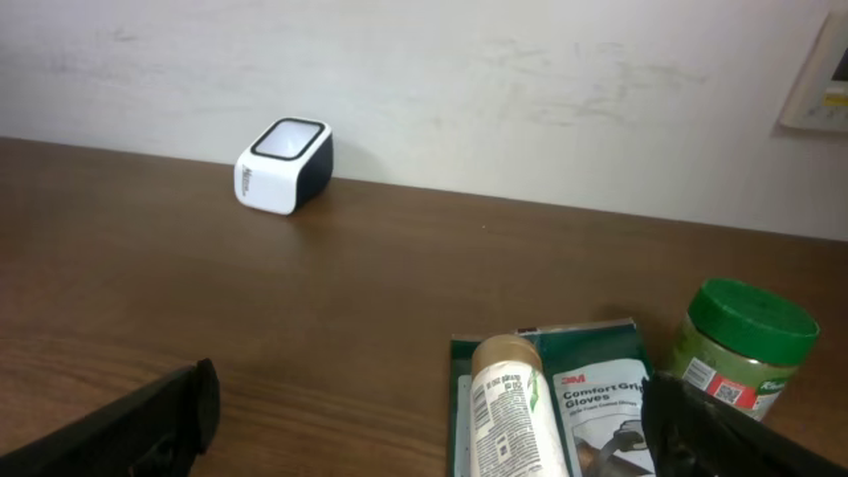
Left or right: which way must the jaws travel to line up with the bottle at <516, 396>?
right

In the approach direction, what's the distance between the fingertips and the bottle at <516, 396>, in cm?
11.1 centimeters

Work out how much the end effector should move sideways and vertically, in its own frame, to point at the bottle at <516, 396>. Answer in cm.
5.3 centimeters to the right and 11.1 centimeters down

